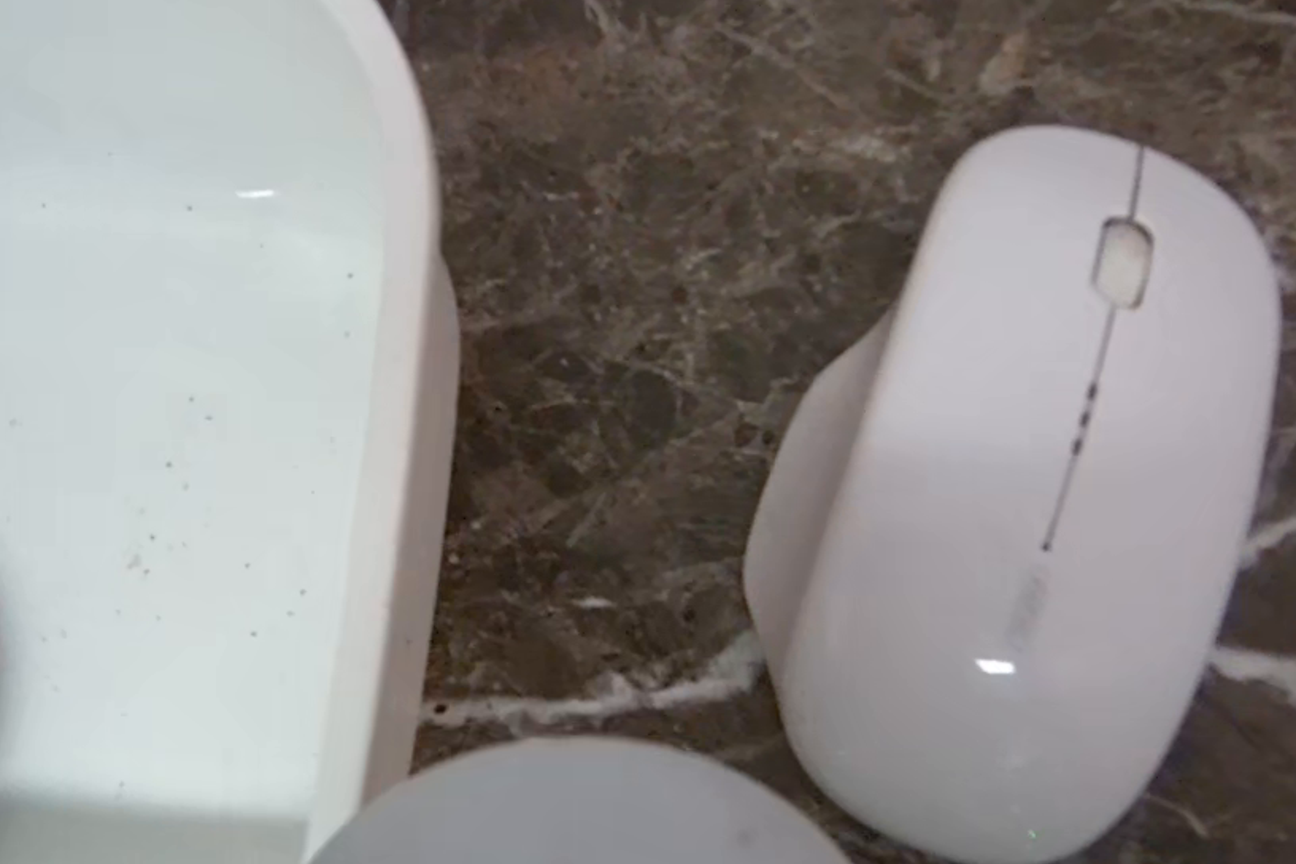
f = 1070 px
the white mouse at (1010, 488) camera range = 15.2 centimetres
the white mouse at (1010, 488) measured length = 10.9 centimetres
